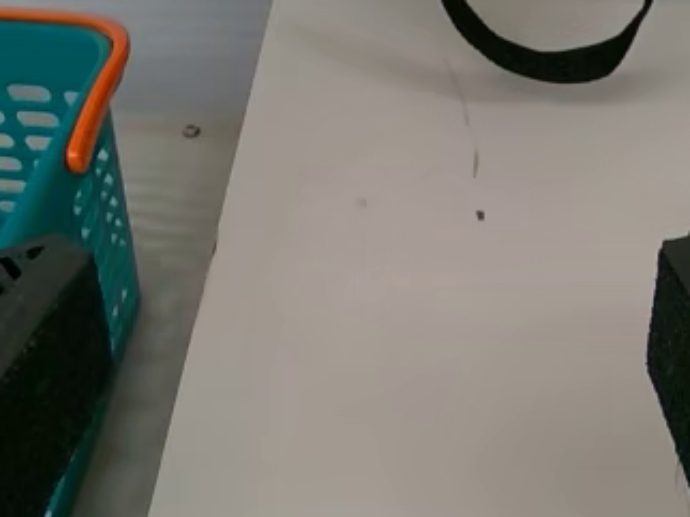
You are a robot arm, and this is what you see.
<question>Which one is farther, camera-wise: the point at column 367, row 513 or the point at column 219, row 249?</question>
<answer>The point at column 219, row 249.</answer>
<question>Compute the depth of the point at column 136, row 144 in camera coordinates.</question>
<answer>65.3 centimeters.</answer>
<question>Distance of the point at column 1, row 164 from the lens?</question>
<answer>53.0 centimeters.</answer>
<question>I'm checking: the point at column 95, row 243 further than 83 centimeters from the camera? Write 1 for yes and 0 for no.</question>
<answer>0</answer>
